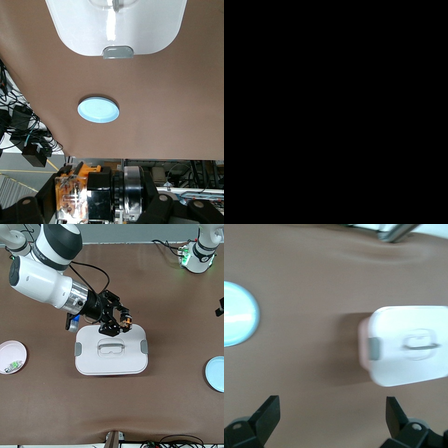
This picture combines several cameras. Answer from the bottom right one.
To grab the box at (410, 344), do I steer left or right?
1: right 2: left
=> 1: right
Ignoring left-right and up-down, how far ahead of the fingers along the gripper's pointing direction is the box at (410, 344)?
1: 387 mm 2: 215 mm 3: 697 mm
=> 1: 387 mm
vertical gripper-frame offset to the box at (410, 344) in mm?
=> up 8 mm
